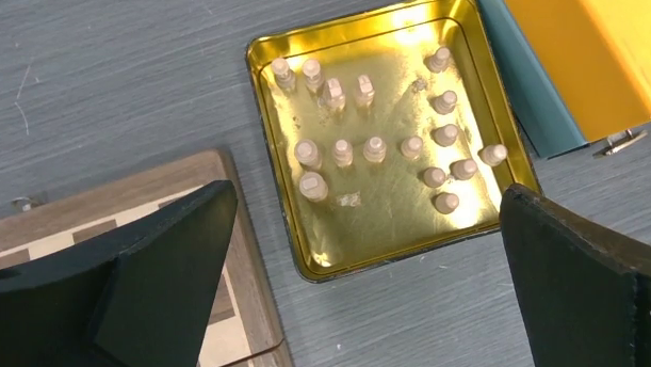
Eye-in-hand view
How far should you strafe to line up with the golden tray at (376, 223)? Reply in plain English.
Centering the tool tip on the golden tray calls for a sideways translation of 0.6 cm to the right.
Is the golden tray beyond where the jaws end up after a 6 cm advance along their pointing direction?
yes
